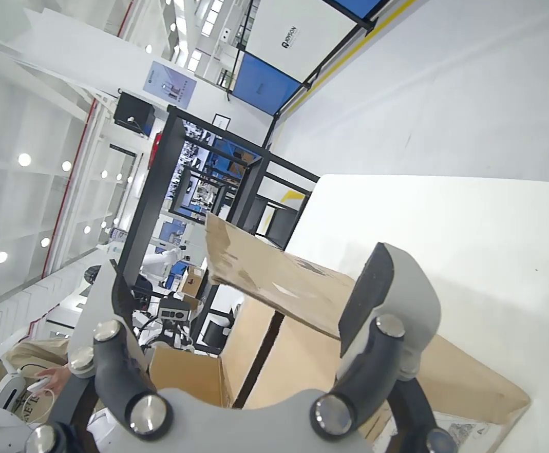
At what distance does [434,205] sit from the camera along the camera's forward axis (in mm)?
359

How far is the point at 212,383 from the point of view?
1.282 ft

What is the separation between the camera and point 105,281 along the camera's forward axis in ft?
0.301

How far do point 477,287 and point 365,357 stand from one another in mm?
277

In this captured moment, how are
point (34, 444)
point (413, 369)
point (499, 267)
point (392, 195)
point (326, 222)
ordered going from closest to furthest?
point (34, 444) < point (413, 369) < point (499, 267) < point (392, 195) < point (326, 222)

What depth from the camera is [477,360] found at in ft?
0.774

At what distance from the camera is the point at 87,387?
2.55 inches

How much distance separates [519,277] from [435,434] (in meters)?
0.257

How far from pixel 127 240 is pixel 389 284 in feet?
2.764

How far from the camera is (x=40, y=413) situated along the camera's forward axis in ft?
2.218

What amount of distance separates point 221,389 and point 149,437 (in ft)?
1.307

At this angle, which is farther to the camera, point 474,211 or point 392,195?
point 392,195

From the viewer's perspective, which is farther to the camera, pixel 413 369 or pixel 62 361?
pixel 62 361

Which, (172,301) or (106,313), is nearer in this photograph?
(106,313)

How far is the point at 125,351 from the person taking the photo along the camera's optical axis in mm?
68

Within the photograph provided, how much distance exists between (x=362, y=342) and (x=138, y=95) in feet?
12.010

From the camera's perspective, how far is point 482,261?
0.274 meters

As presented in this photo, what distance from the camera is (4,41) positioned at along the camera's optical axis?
7.845ft

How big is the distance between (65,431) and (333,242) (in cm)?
54.7

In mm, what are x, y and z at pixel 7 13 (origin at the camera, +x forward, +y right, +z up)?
(2316, -3100, 2521)

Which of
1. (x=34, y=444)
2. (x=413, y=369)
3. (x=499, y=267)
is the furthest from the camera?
(x=499, y=267)

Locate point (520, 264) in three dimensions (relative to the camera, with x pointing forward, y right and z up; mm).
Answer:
(240, 235, -36)

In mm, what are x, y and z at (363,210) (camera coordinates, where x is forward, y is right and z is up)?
(511, 175, 29)
